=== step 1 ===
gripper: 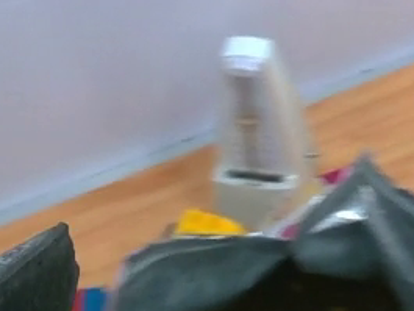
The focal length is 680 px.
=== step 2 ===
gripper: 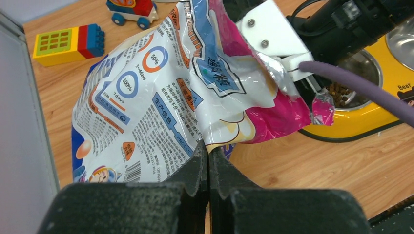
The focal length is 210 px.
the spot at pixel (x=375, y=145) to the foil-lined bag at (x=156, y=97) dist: 37.9 cm
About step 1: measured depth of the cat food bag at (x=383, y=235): 37.3 cm
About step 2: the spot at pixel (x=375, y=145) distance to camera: 35.5 cm
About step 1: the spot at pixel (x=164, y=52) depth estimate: 67.2 cm
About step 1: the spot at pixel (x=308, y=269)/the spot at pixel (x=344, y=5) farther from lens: The spot at pixel (x=344, y=5)
